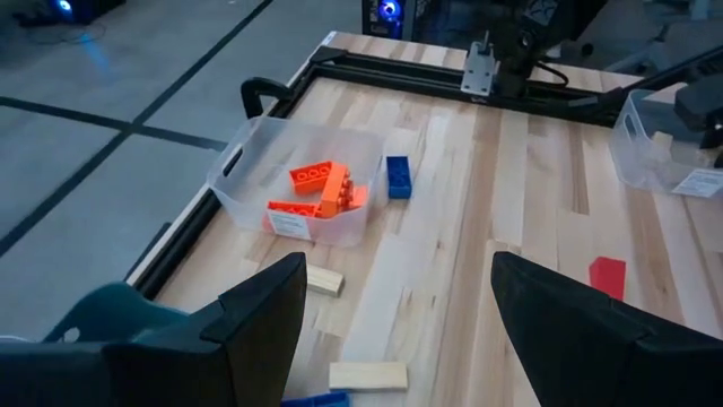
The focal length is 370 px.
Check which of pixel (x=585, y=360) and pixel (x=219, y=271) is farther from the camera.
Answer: Pixel (x=219, y=271) is further away.
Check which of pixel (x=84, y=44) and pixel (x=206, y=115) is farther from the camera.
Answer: Pixel (x=84, y=44) is further away.
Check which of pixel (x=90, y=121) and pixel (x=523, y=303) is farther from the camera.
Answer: Pixel (x=90, y=121) is further away.
